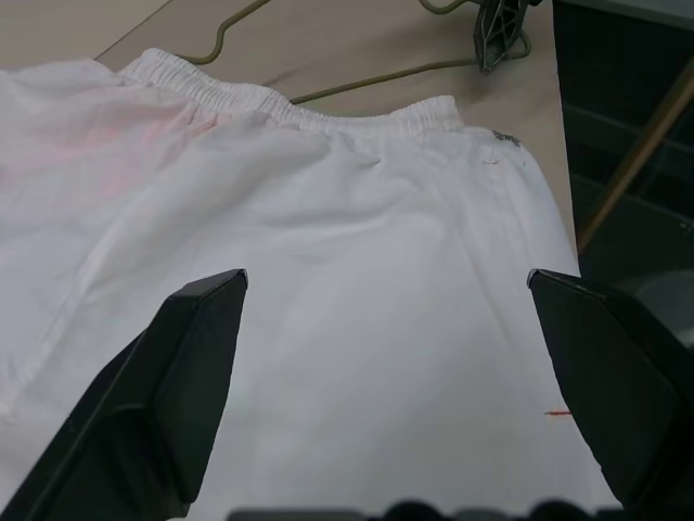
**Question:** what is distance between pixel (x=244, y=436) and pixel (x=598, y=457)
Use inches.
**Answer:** The estimated distance from pixel (x=598, y=457) to pixel (x=244, y=436) is 4.9 inches.

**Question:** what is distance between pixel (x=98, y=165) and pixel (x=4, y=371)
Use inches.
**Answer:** The estimated distance from pixel (x=4, y=371) to pixel (x=98, y=165) is 5.2 inches.

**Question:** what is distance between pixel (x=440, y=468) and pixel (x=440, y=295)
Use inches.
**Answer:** The estimated distance from pixel (x=440, y=295) to pixel (x=440, y=468) is 3.1 inches.

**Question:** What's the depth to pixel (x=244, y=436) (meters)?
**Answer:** In camera coordinates, pixel (x=244, y=436) has a depth of 0.163 meters.

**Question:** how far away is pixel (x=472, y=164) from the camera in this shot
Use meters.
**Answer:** From the viewpoint of this photo, pixel (x=472, y=164) is 0.247 meters away.

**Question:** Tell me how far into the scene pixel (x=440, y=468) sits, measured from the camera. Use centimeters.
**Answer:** Pixel (x=440, y=468) appears at a camera distance of 15.7 centimeters.

